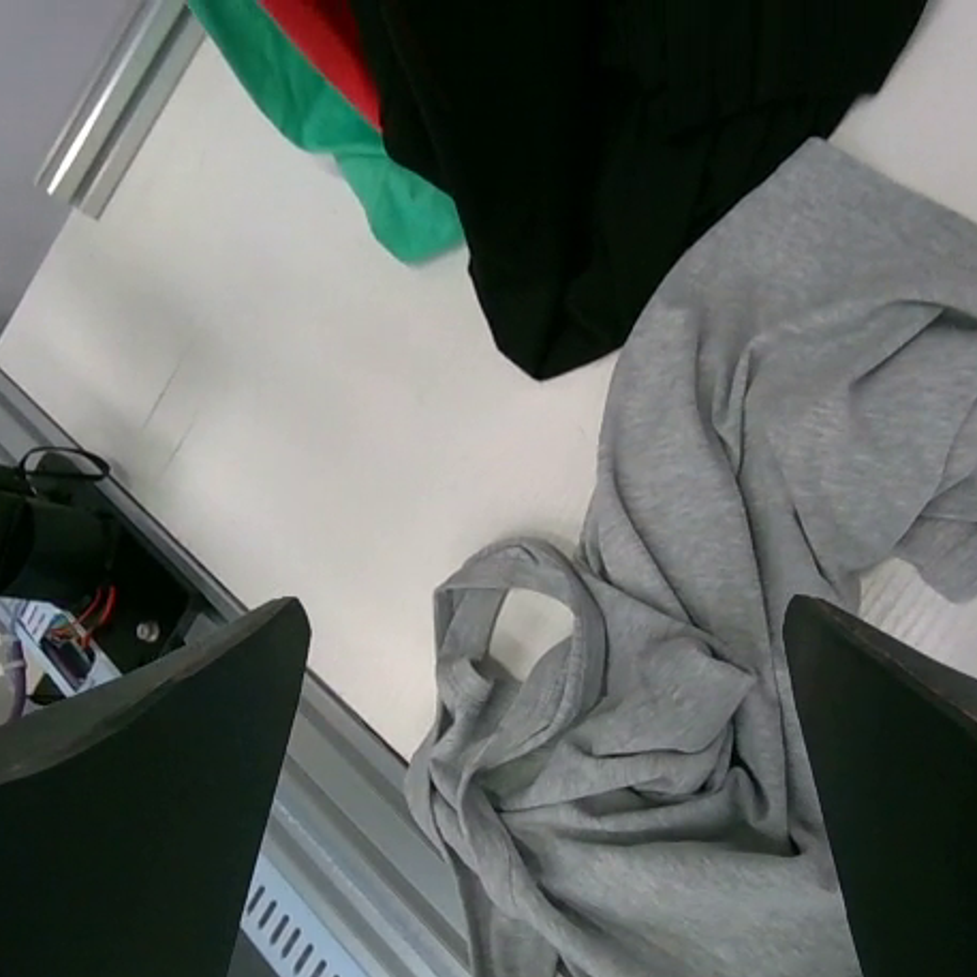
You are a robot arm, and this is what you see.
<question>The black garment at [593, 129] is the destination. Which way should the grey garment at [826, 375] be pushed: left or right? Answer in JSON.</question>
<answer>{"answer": "left"}</answer>
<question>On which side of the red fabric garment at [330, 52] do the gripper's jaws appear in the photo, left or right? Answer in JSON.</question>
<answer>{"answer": "right"}</answer>
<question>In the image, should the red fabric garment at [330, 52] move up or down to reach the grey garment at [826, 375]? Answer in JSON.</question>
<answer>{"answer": "down"}</answer>
